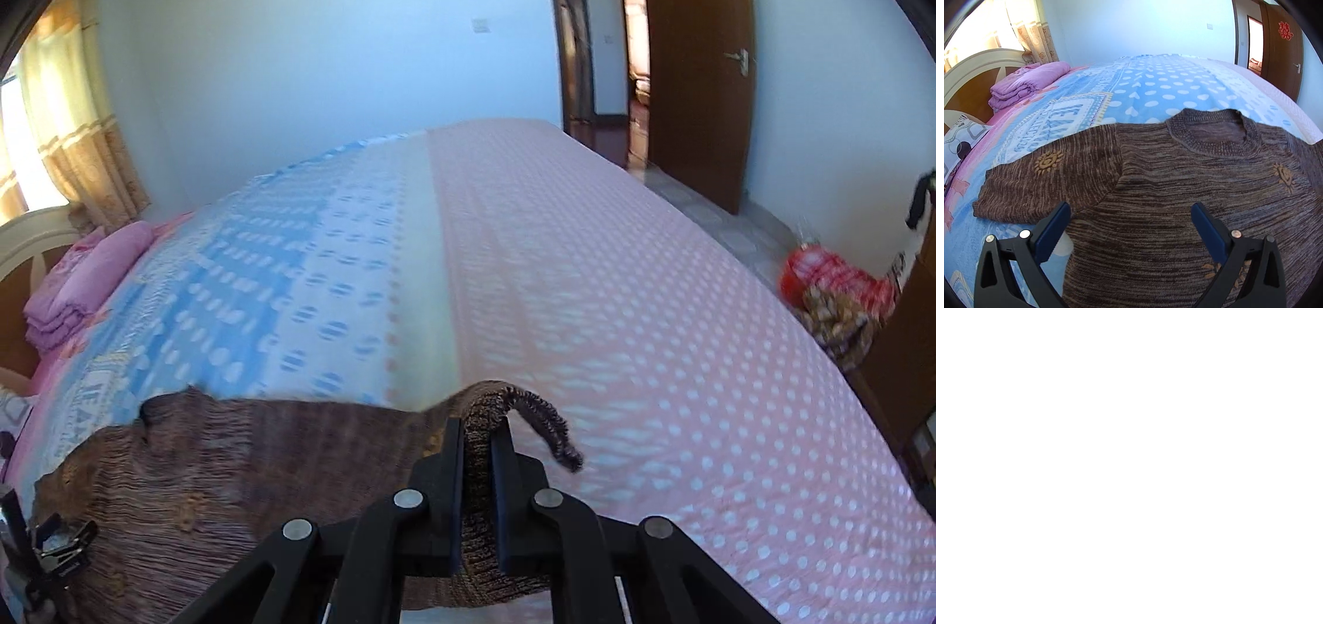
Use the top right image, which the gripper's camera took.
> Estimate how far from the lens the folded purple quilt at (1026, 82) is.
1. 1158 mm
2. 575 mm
2
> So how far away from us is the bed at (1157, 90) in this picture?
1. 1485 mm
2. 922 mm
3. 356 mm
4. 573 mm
3
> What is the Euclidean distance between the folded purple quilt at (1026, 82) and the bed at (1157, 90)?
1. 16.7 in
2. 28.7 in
2
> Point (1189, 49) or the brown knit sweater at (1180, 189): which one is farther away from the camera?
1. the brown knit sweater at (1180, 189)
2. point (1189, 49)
2
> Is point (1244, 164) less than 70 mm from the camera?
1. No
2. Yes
1
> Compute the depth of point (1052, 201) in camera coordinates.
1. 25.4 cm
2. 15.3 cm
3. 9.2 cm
2
